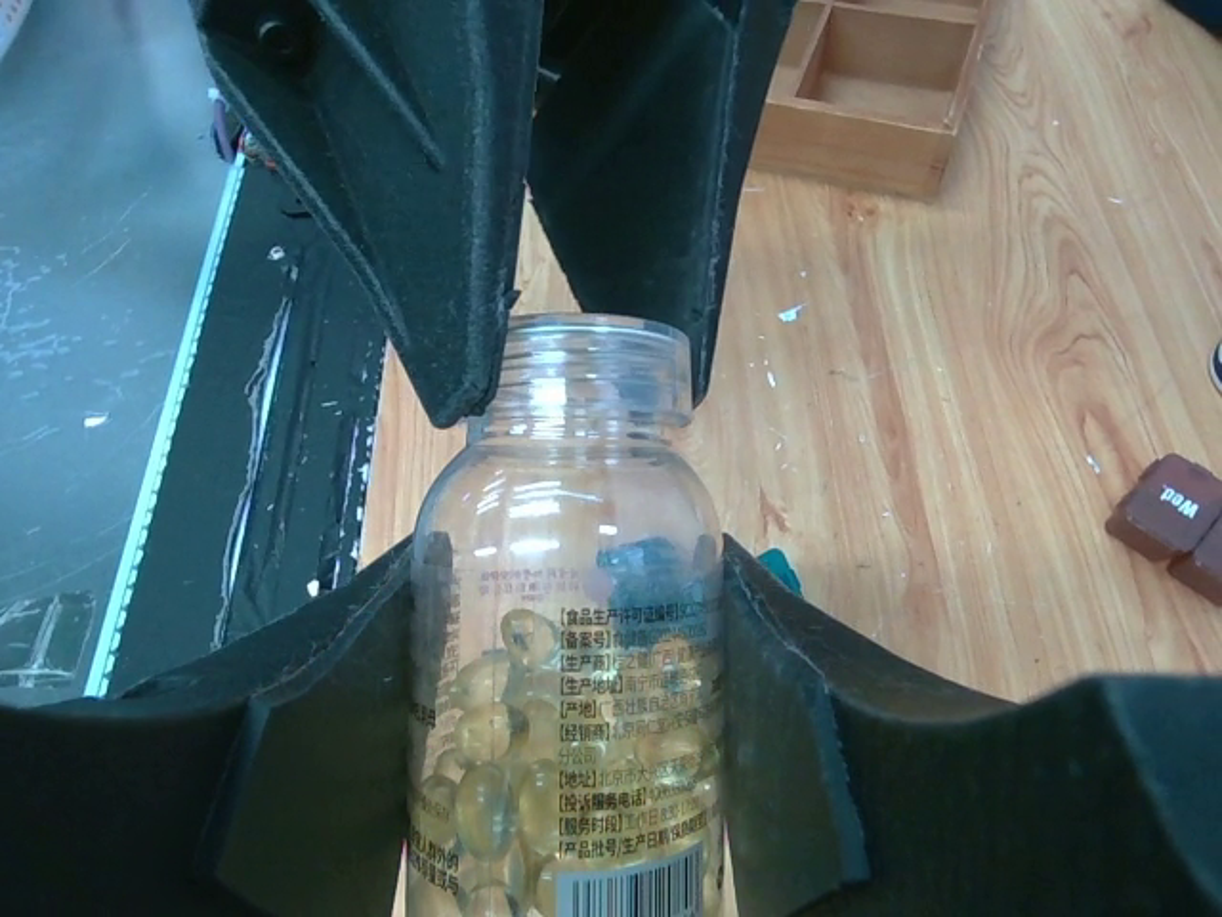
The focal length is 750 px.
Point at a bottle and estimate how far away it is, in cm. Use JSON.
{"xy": [566, 725], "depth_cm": 9.5}
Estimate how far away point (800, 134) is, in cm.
41.1
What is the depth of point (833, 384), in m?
0.375
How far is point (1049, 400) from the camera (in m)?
0.357
